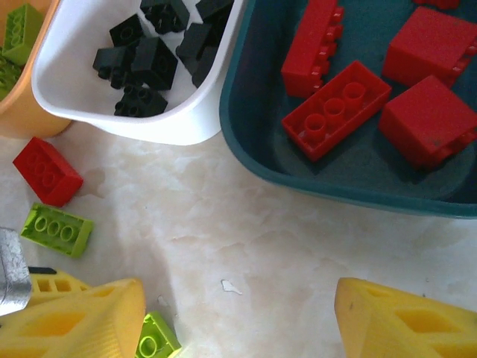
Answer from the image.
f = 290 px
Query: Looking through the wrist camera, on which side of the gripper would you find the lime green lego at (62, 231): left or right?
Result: left
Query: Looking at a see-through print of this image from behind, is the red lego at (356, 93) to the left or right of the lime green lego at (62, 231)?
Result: left
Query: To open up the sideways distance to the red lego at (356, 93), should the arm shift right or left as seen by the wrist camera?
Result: left
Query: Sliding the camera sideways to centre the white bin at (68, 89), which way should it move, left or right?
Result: left
